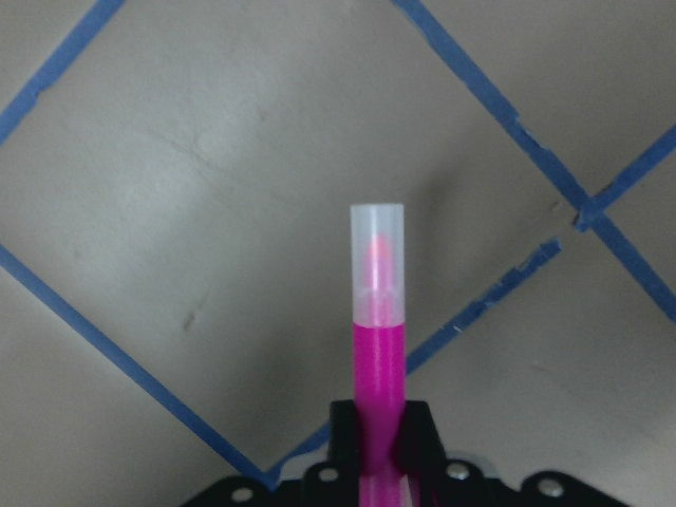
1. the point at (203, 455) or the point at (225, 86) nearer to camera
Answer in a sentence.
The nearer to the camera, of the point at (203, 455) and the point at (225, 86), is the point at (225, 86).
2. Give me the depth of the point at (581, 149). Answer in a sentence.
The point at (581, 149) has a depth from the camera of 9.7 inches.
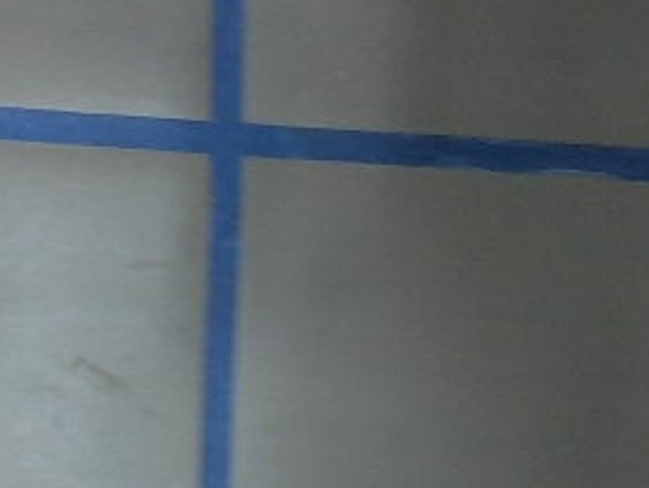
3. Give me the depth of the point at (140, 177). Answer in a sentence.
The point at (140, 177) has a depth from the camera of 13.1 inches.
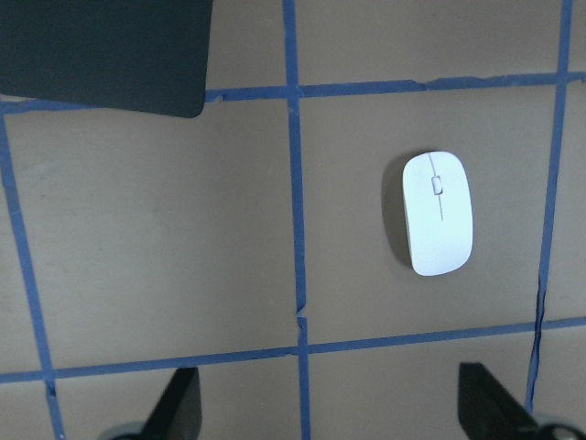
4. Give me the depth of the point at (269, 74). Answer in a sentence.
The point at (269, 74) has a depth from the camera of 13.8 inches.
